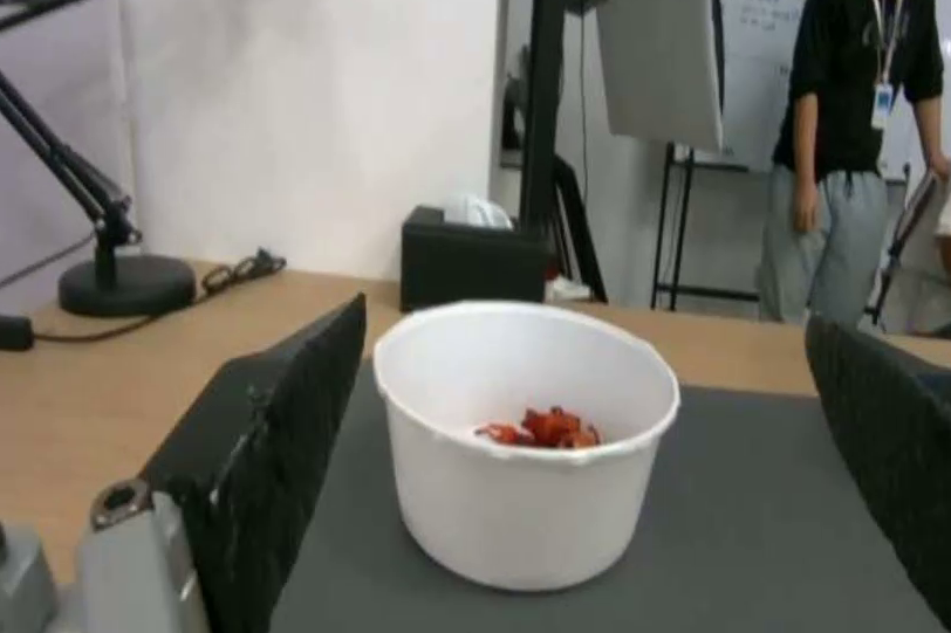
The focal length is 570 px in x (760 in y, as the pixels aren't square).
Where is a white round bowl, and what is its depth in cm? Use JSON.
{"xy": [514, 518], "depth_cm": 35.1}
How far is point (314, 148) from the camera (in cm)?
84.7
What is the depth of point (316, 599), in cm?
35.8
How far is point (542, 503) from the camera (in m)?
0.347
